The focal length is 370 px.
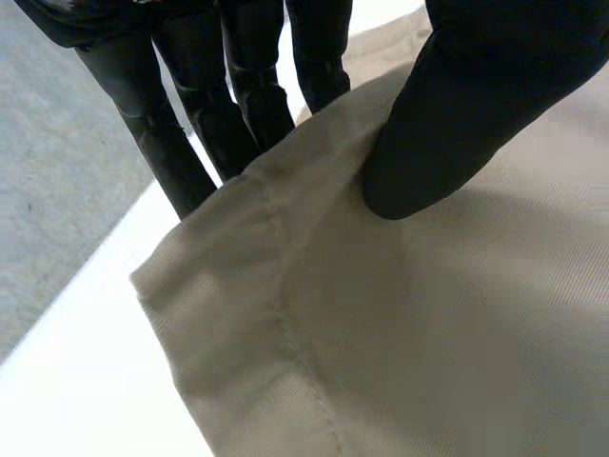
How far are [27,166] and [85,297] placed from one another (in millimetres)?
191

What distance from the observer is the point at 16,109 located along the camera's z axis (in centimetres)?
47.2

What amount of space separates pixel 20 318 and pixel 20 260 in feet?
0.267

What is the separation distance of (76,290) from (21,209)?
12.9 centimetres

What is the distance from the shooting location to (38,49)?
47.7 centimetres

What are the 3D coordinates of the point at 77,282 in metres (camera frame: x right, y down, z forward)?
(-0.318, 0.071, 0.517)

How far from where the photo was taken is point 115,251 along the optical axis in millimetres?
511

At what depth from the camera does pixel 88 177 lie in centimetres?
53.5

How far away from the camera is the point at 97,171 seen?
54.1 cm

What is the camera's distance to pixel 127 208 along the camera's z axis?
0.572m

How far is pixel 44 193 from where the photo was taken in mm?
505

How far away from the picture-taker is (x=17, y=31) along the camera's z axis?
1.515ft

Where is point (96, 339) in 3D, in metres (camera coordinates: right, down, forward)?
(-0.230, 0.119, 0.408)

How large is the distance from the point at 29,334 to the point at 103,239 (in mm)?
158

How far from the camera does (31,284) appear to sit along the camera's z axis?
1.675 ft

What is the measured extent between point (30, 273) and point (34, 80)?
25.7cm

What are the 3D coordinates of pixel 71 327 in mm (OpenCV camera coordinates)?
(-284, 117, 451)

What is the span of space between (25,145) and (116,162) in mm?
111
